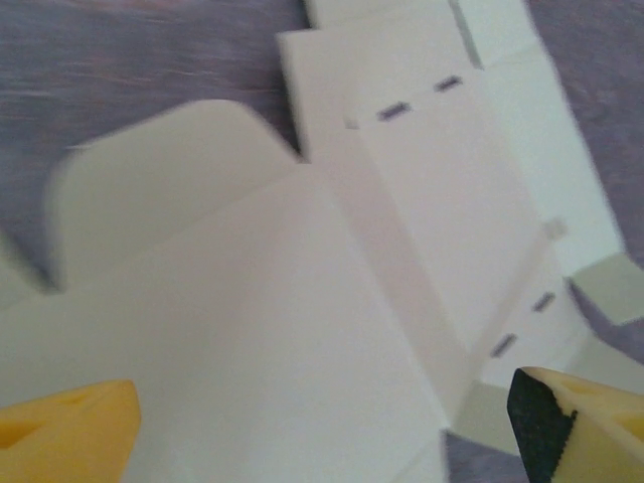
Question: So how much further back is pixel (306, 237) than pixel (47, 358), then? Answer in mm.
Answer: 47 mm

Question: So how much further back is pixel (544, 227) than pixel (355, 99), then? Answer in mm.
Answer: 62 mm

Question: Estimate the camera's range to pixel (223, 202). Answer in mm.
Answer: 157 mm

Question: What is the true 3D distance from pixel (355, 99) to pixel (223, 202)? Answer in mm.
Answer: 85 mm

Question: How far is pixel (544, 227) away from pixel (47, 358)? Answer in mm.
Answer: 270 mm

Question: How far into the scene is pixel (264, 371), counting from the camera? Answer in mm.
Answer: 159 mm

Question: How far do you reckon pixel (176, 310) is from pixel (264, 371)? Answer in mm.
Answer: 43 mm

